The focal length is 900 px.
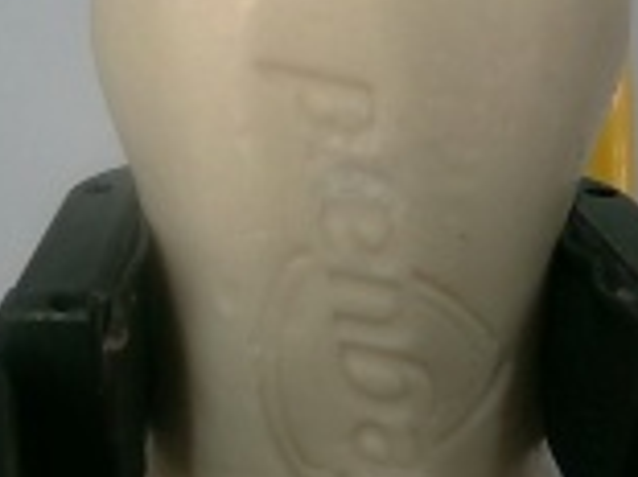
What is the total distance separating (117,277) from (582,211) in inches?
1.78

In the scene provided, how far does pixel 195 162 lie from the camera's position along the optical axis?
0.068 metres

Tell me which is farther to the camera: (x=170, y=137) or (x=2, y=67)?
(x=2, y=67)

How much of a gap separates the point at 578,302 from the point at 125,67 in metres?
0.044

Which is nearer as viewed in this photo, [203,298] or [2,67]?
[203,298]

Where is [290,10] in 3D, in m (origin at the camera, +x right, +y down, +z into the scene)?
(-0.002, -0.016, 0.063)

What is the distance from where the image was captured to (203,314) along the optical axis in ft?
0.234

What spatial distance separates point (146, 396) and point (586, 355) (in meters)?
0.038

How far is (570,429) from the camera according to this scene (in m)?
0.081

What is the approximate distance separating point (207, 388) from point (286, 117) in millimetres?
24

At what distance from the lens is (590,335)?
0.078 metres

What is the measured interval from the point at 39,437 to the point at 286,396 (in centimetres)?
1.9

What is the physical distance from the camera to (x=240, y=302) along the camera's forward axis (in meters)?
0.070

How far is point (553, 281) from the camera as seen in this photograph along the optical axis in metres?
0.084

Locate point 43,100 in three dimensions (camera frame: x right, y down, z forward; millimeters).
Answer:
(-71, -36, 225)

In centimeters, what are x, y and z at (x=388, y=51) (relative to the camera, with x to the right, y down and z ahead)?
(0.5, -1.3, 6.4)

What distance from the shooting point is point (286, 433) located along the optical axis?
0.072 meters

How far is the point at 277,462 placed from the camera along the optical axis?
73 mm

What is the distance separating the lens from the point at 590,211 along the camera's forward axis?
0.291 feet
